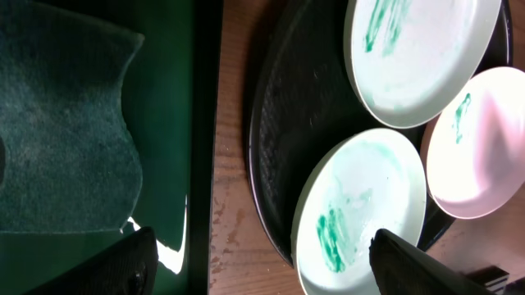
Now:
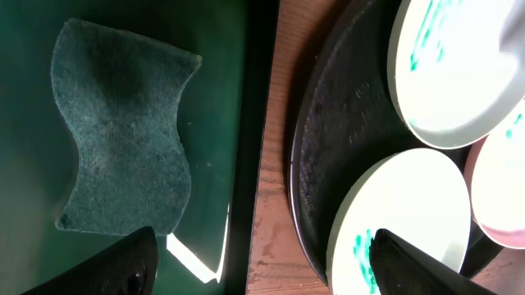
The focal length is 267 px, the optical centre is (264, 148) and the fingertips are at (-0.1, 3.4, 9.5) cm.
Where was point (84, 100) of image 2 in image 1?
[2, 84]
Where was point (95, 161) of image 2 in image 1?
[25, 154]
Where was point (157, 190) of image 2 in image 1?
[103, 182]
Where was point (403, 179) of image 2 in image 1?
[363, 158]
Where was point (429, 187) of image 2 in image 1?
[388, 165]
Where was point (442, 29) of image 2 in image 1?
[395, 10]
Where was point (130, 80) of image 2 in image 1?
[57, 61]
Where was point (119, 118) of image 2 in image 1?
[49, 104]
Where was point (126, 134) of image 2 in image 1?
[59, 122]
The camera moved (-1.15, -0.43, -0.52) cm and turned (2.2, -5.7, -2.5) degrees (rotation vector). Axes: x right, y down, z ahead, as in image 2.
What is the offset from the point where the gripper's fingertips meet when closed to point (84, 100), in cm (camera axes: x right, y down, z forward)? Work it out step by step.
Same point in image 1: (2, 84)
Lens distortion: small
With the camera's turn undone = (2, 84) rotated by (-2.2, 5.7, 2.5) degrees = (54, 90)
Disparity in x = 54 − 84 = -30 px
Pixels from centre = 54 − 264 = -210 px
Depth = (focal length × move right − pixels from centre × move ahead) / disparity = (267 × (-1.15) − (-210) × (-0.52)) / (-30) = (-307.05 − 109.2) / (-30) = -416.25 / (-30) = 13.9 cm
Right of the camera = (x − centre x) × depth / focal length = (84 − 264) × 13.9 / 267 = -9.4 cm
Down from the camera = (y − centre y) × depth / focal length = (100 − 148) × 13.9 / 267 = -2.5 cm
Offset = (right, down, depth) − fingertips = (-9.4, -2.5, 13.9) − (-0.1, 3.4, 9.5) = (-9.3, -5.9, 4.4) cm
Between the fingers? no
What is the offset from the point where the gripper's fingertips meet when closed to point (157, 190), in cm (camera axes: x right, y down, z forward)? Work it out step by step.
Same point in image 1: (103, 182)
Lens distortion: small
With the camera's turn undone = (103, 182) rotated by (-2.2, 5.7, 2.5) degrees = (135, 184)
Disparity in x = 135 − 157 = -22 px
Pixels from centre = 135 − 264 = -129 px
Depth = (focal length × move right − pixels from centre × move ahead) / disparity = (267 × (-1.15) − (-129) × (-0.52)) / (-22) = (-307.05 − 67.08) / (-22) = -374.13 / (-22) = 17.0 cm
Right of the camera = (x − centre x) × depth / focal length = (157 − 264) × 17.0 / 267 = -6.8 cm
Down from the camera = (y − centre y) × depth / focal length = (190 − 148) × 17.0 / 267 = 2.7 cm
Offset = (right, down, depth) − fingertips = (-6.8, 2.7, 17.0) − (-0.1, 3.4, 9.5) = (-6.7, -0.7, 7.5) cm
Between the fingers? no
